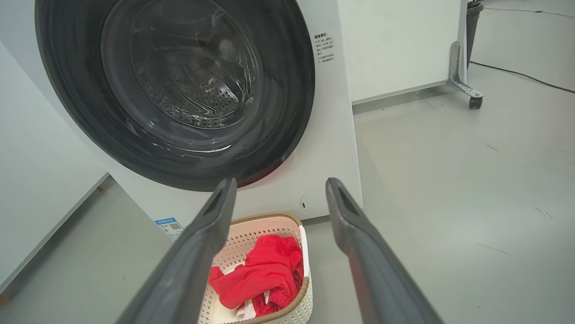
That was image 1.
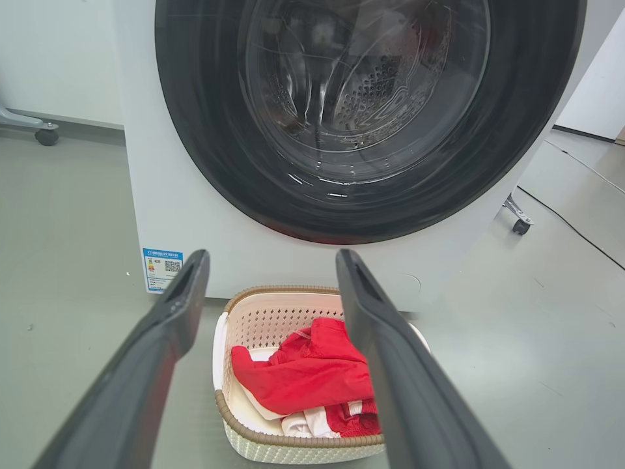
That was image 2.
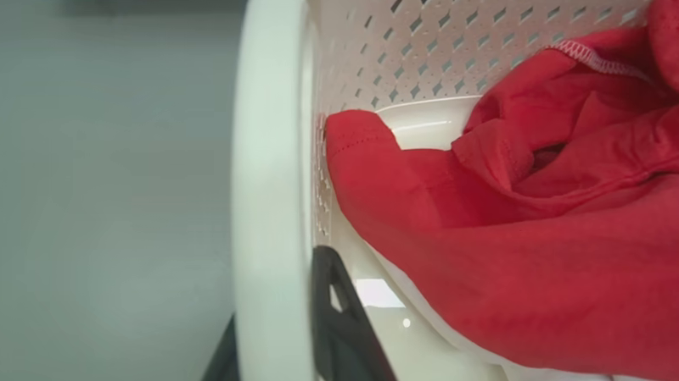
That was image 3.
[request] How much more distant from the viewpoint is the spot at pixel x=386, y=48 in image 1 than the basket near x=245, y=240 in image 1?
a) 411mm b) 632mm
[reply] a)
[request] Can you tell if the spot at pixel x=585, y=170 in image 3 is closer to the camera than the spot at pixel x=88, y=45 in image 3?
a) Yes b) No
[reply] a)
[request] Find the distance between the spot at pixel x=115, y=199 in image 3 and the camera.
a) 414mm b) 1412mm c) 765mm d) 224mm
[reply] d)
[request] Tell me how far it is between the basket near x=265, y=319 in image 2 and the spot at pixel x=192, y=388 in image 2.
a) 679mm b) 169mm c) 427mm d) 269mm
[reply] b)
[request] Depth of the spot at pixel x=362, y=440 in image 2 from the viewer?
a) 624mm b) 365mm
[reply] b)
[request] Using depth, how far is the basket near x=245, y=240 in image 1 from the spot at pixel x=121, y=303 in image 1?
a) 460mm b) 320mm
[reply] a)
